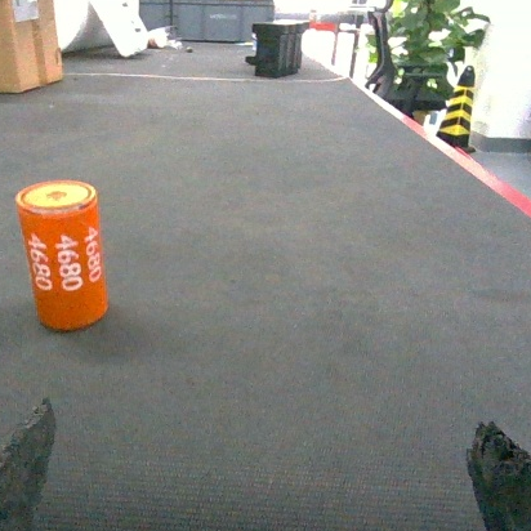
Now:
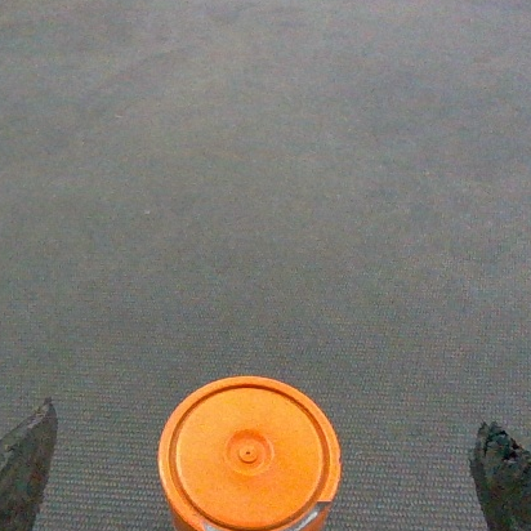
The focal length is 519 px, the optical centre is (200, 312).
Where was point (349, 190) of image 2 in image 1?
[195, 194]
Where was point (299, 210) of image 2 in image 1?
[158, 200]
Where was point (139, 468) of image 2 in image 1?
[22, 280]
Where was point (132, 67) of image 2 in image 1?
[74, 140]
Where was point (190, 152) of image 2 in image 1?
[99, 176]
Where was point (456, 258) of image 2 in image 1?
[245, 220]
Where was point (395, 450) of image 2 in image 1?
[169, 278]
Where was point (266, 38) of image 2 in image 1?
[174, 131]
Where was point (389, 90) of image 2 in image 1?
[245, 157]
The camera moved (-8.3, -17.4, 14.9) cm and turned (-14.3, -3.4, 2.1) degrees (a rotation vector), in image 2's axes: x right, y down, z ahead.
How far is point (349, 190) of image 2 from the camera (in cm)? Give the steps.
Match in image 1: (195, 194)
Lens distortion: small
Corrected for the turn = (195, 194) rotated by (14.3, 3.4, -2.1) degrees = (220, 46)
Parallax in y = 46 − 190 = -144 px
Pixels from centre = 46 − 312 = -266 px
Depth = (focal length × move down − pixels from centre × move ahead) / parallax = (519 × (-17.4) − (-266) × 14.9) / (-144) = (-9030.6 − (-3963.4)) / (-144) = -5067.2 / (-144) = 35.2 cm
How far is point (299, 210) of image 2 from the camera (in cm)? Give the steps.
Match in image 1: (158, 200)
Lens distortion: small
Corrected for the turn = (158, 200) rotated by (14.3, 3.4, -2.1) degrees = (180, 55)
Parallax in y = 55 − 210 = -155 px
Pixels from centre = 55 − 312 = -257 px
Depth = (focal length × move down − pixels from centre × move ahead) / parallax = (519 × (-17.4) − (-257) × 14.9) / (-155) = (-9030.6 − (-3829.3)) / (-155) = -5201.3 / (-155) = 33.6 cm
